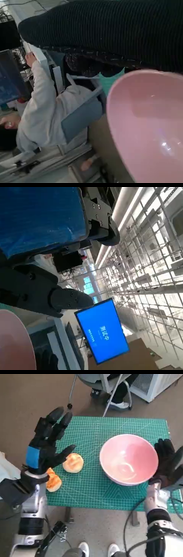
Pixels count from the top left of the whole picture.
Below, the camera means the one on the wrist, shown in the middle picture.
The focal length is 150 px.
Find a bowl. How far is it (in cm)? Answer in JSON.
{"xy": [4, 341], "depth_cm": 33.8}
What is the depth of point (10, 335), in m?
0.346
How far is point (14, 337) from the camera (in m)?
0.351
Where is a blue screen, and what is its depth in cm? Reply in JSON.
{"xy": [101, 336], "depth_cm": 123.4}
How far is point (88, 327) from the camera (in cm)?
121.4
